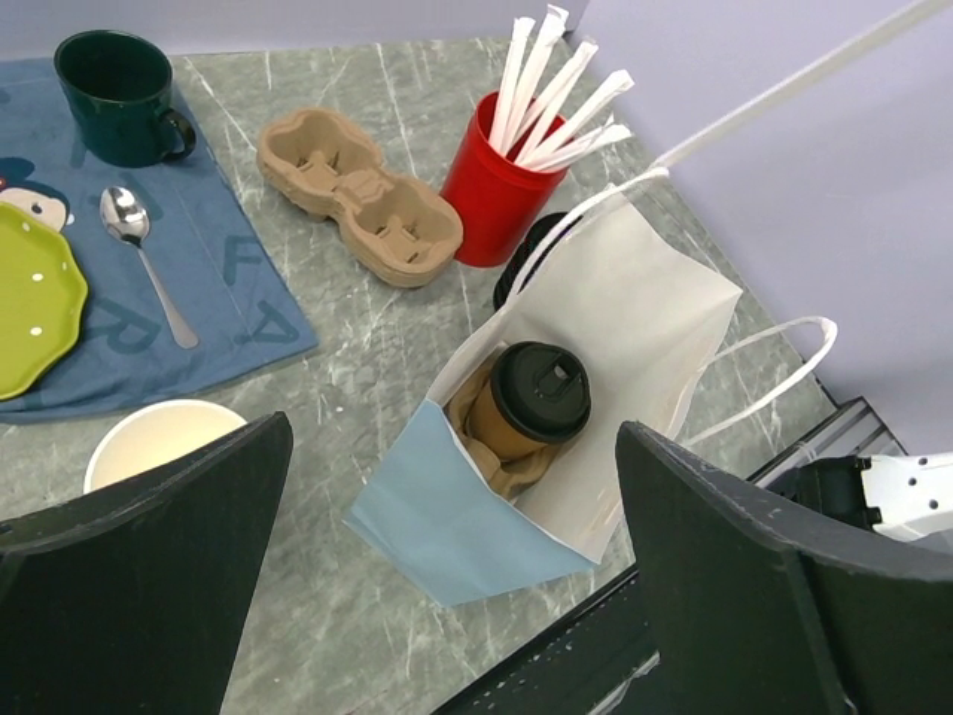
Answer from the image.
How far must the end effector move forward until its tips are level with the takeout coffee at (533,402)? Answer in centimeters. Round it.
18 centimetres.
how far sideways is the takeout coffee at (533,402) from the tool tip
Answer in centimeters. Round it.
5 centimetres to the right.
